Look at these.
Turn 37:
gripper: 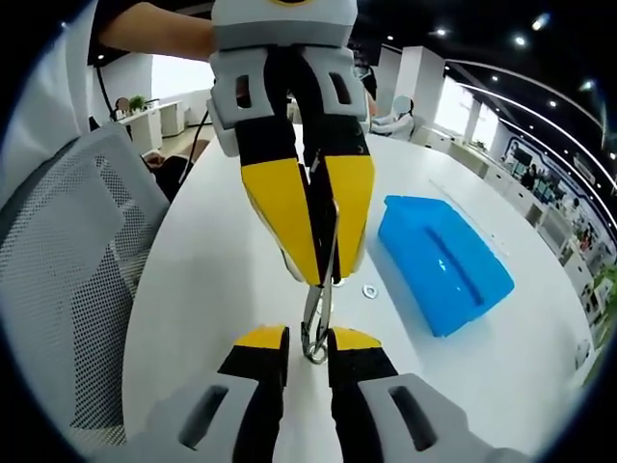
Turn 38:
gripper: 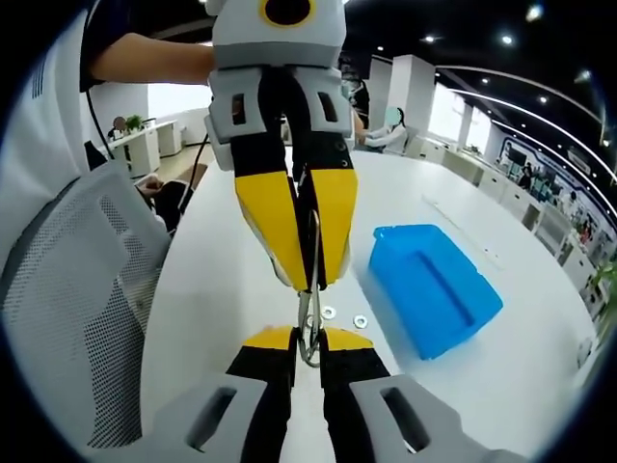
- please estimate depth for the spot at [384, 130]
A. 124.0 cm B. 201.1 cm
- B
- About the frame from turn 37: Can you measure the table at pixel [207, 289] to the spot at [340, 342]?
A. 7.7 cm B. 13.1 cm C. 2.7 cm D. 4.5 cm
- B
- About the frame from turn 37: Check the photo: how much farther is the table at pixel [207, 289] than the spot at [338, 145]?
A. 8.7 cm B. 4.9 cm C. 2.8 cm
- A
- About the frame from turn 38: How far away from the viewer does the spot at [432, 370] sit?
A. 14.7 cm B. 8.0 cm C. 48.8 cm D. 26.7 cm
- A
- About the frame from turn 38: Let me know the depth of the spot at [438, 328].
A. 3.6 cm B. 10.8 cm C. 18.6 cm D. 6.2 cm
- C
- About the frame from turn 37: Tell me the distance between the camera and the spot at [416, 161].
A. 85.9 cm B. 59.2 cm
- B
